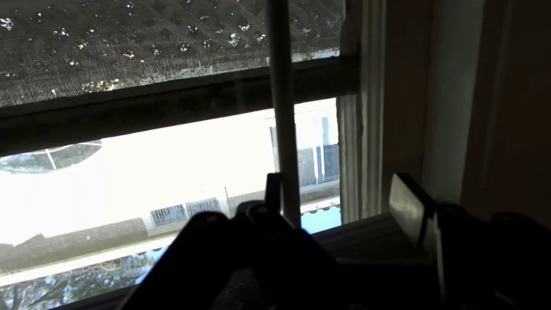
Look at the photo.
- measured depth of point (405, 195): 0.149 m
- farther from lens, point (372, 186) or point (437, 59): Point (372, 186)
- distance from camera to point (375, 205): 0.282 m
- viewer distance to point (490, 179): 0.233 m
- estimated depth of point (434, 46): 0.233 m
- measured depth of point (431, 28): 0.230 m
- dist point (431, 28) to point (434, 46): 0.013 m
